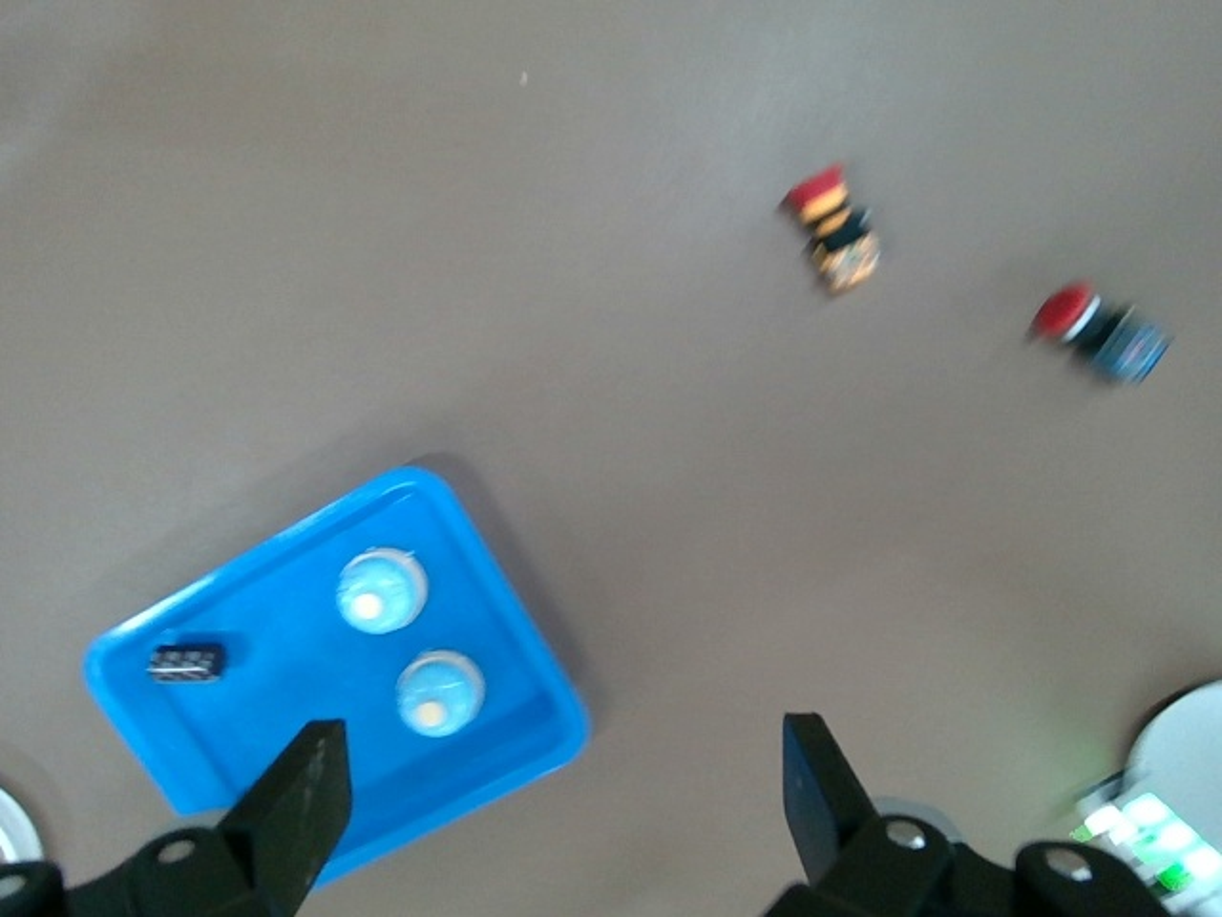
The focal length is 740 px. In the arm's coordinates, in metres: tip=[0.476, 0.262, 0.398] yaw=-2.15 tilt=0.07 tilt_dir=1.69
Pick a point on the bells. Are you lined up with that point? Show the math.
Bells: at (379, 591)
Spot straight below the gripper: (625, 453)
Gap right in the image ~ -0.179 m
Gap up in the image ~ -0.095 m
Image right, in the arm's axes = (cos(yaw), sin(yaw)) = (cos(-2.15), sin(-2.15)) = (-0.547, -0.837)
Image up, in the arm's axes = (-sin(yaw), cos(yaw)) = (0.837, -0.547)
Move = gap right * image right + gap up * image up = -0.179 * (-0.547, -0.837) + (-0.095) * (0.837, -0.547) = (0.018, 0.202) m
New position = tip + move = (0.476, 0.262) + (0.018, 0.202) = (0.494, 0.464) m
Distance to move = sqrt(0.018**2 + 0.202**2) = 0.203 m
Lined up (within 0.02 m)? 0.203 >= 0.02, so no
